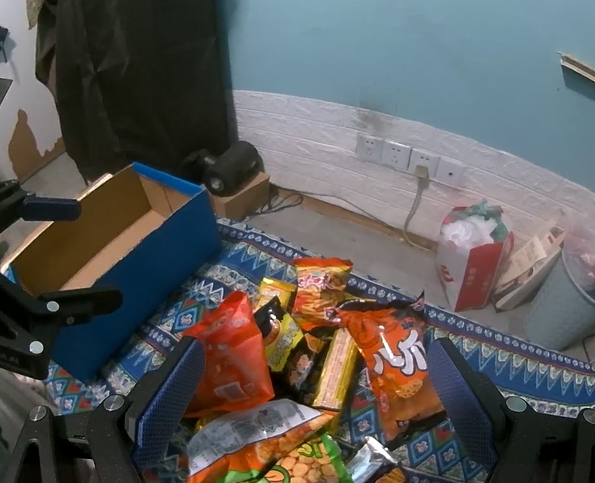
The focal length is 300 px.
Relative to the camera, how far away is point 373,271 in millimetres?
914

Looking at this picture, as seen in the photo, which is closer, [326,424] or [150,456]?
[150,456]

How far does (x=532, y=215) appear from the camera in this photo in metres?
0.676

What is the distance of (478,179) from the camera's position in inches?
28.89

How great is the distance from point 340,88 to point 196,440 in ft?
2.931

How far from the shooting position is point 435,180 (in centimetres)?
82.2

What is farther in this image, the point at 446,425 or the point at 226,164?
the point at 226,164

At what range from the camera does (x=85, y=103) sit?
649 millimetres

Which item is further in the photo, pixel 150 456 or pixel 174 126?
pixel 174 126

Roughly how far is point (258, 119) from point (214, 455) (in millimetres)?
1054

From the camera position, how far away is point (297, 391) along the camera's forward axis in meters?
0.298

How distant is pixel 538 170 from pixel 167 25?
111.9 cm

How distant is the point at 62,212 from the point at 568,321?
3.255ft

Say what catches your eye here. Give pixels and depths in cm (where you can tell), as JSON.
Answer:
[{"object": "empty blue cardboard box", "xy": [133, 246]}, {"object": "green peanut bag", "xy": [291, 476], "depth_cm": 19.5}, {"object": "black speaker", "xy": [227, 169], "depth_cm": 101.4}, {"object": "big red-orange bag", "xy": [227, 359], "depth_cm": 23.7}]

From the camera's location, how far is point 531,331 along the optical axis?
2.204 ft

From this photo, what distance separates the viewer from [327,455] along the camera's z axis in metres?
0.224

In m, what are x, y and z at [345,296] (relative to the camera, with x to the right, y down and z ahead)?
(0.060, 0.069, 0.376)

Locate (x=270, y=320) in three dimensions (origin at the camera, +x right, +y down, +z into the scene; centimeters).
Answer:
(-3.0, 8.4, 31.5)
